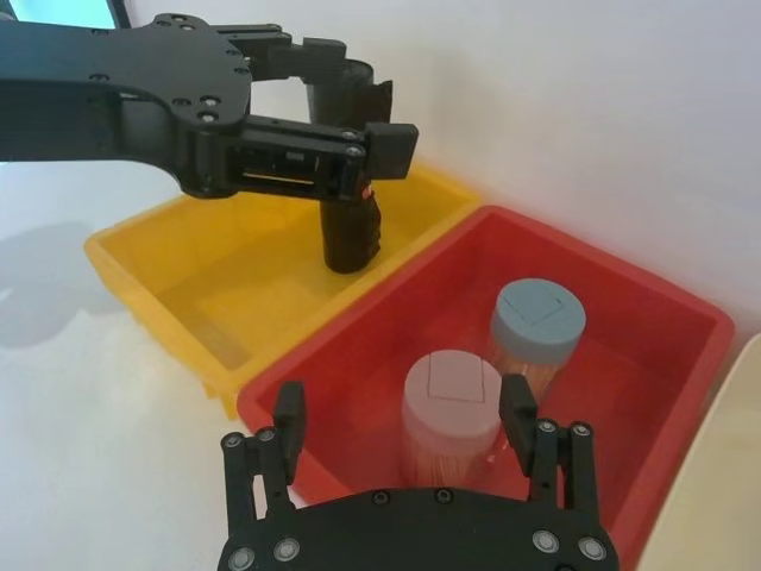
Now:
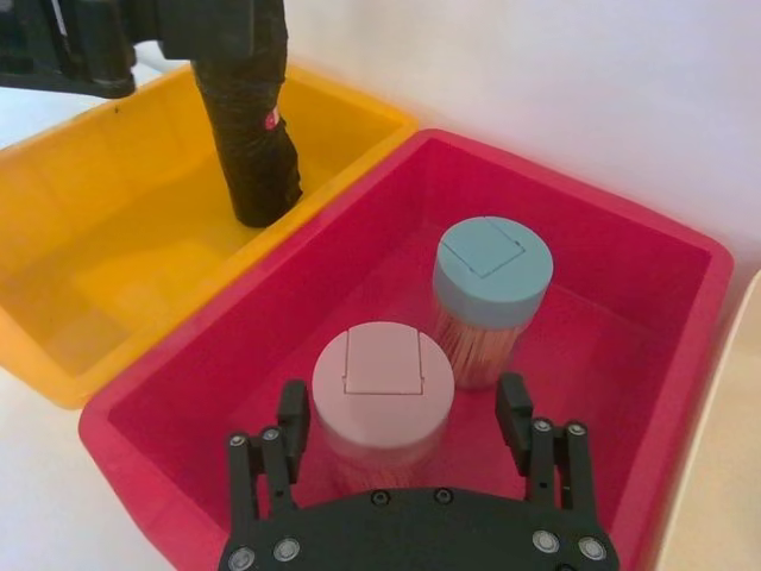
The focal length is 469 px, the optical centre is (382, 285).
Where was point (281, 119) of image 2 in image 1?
[372, 190]
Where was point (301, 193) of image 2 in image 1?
[379, 248]
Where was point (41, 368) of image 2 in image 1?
[205, 363]
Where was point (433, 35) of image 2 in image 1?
[497, 133]
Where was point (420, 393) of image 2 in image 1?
[482, 401]
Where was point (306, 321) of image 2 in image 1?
[384, 350]
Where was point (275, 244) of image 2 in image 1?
[371, 288]
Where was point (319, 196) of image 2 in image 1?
[402, 254]
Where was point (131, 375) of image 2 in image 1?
[270, 373]
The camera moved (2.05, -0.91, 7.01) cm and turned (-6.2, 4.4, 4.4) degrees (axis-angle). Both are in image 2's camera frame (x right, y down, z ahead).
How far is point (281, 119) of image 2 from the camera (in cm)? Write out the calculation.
Match in image 1: (372, 190)
Lens distortion: small
Corrected for the turn = (372, 190) rotated by (6.2, -4.4, -4.4) degrees = (326, 138)
Parallax in x = 326 - 281 = 45 px
Pixels from centre = 326 - 382 = -56 px
Depth = (focal length * move right - pixels from centre * move ahead) / parallax = (469 * 2.05 - (-56) * 7.01) / 45 = (961.45 - (-392.56)) / 45 = 1354.01 / 45 = 30.1 cm
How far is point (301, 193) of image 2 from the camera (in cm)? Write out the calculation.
Match in image 1: (379, 248)
Lens distortion: small
Corrected for the turn = (379, 248) rotated by (6.2, -4.4, -4.4) degrees = (338, 198)
Parallax in x = 338 - 301 = 37 px
Pixels from centre = 338 - 382 = -44 px
Depth = (focal length * move right - pixels from centre * move ahead) / parallax = (469 * 2.05 - (-44) * 7.01) / 37 = (961.45 - (-308.44)) / 37 = 1269.89 / 37 = 34.3 cm
